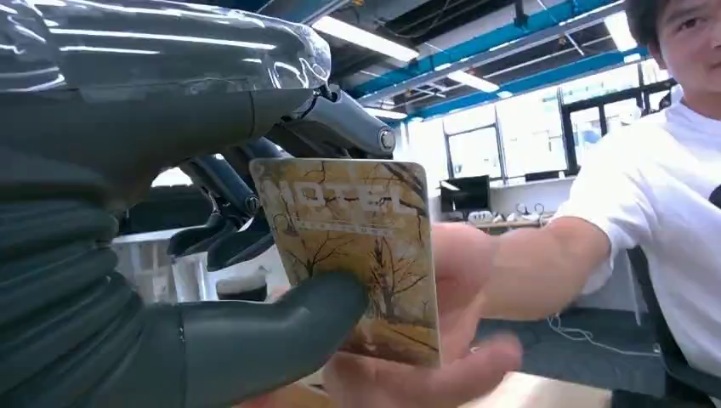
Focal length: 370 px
<question>distance camera the spot at (x=160, y=283)
In mm, please. No need to be exact.</question>
<answer>1123 millimetres</answer>
<question>Using depth, how far is the spot at (x=143, y=229) from the spot at (x=157, y=294) in mm? No need to be exact.</question>
<answer>310 millimetres</answer>
<question>Looking at this photo, what's the depth of the spot at (x=143, y=229) in mm? No need to be exact.</question>
<answer>919 millimetres</answer>
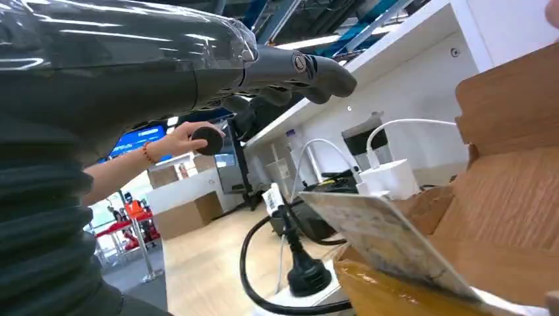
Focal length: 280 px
<question>distance camera the spot at (x=162, y=225)
In mm, please. No need to be exact.</question>
<answer>1339 millimetres</answer>
<question>Using depth, how far is the spot at (x=433, y=294) from the spot at (x=349, y=205) in mm? No need to be exact.</question>
<answer>49 millimetres</answer>
<question>Looking at this photo, what's the depth of the spot at (x=349, y=205) in mm? No need to be exact.</question>
<answer>101 millimetres</answer>
